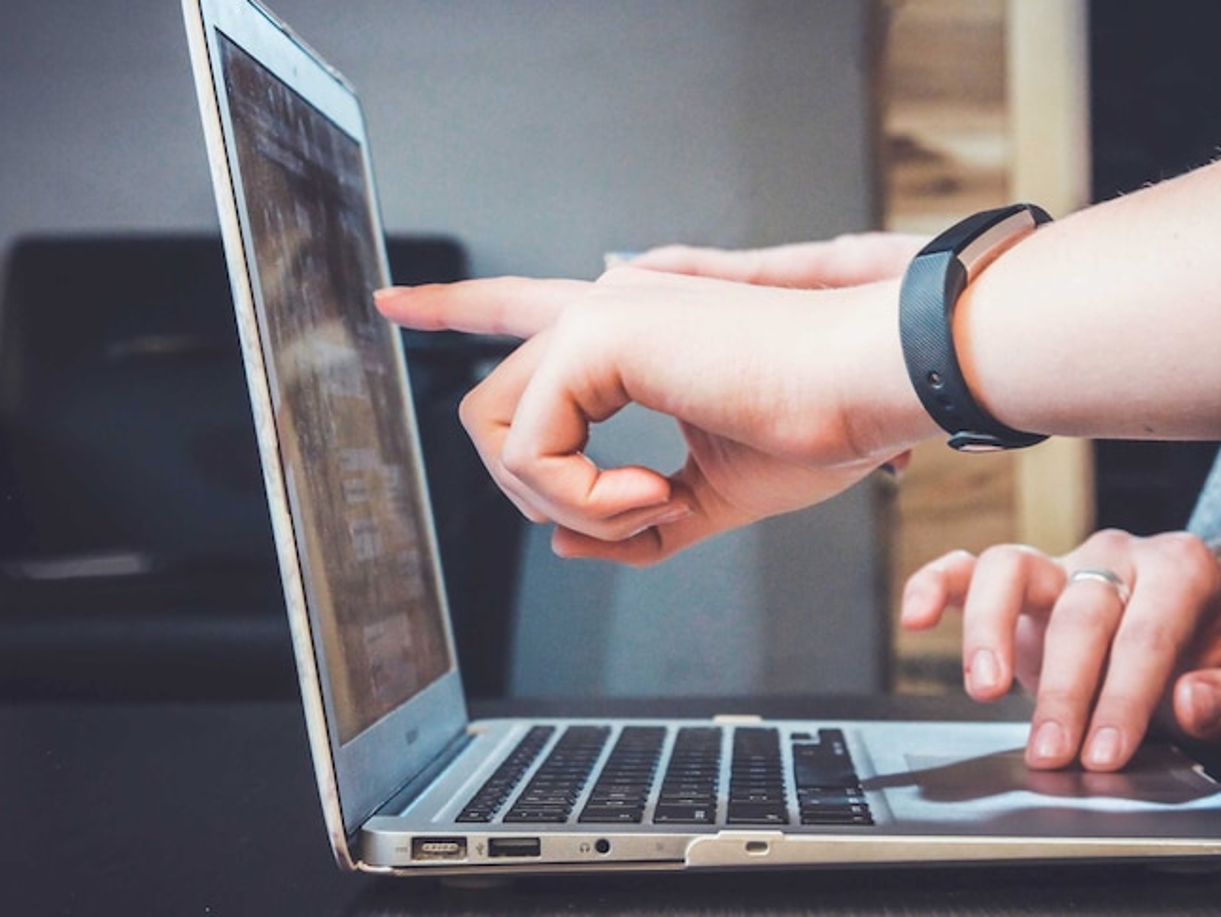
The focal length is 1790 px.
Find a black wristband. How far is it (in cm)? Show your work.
Pixel: (938, 328)
Edges: (949, 445), (963, 220)
Size in pixels = sqrt((963 - 949)**2 + (445 - 220)**2) = 225 px
True size ~ 5.0 cm
Depth = focal length * true size / size in pixels = 1790 * 5.0 / 225 = 39.8 cm
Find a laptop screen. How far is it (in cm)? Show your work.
Pixel: (337, 399)
Edges: (223, 36), (388, 711)
Size in pixels = sqrt((388 - 223)**2 + (711 - 36)**2) = 695 px
True size ~ 17.6 cm
Depth = focal length * true size / size in pixels = 1790 * 17.6 / 695 = 45.3 cm
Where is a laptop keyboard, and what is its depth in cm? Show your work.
Pixel: (679, 779)
Edges: (464, 806), (857, 776)
Size in pixels = sqrt((857 - 464)**2 + (806 - 776)**2) = 394 px
True size ~ 9.4 cm
Depth = focal length * true size / size in pixels = 1790 * 9.4 / 394 = 42.7 cm
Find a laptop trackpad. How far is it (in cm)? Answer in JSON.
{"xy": [1042, 791], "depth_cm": 42.1}
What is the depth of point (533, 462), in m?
0.417
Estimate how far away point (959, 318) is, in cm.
40.2
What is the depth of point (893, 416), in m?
0.412
